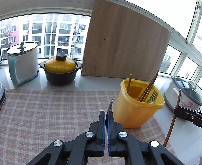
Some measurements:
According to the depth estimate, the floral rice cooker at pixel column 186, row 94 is 37.2 cm from the camera.
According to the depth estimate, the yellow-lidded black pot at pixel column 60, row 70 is 39.5 cm from the camera.
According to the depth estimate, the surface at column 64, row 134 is 26.5 cm from the camera.
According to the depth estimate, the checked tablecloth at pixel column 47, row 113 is 30.7 cm from the camera.
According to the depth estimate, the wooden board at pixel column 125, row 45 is 52.1 cm from the camera.
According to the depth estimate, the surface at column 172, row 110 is 47.1 cm from the camera.
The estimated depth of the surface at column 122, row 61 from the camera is 56.8 cm.
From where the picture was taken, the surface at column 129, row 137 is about 7.2 cm away.
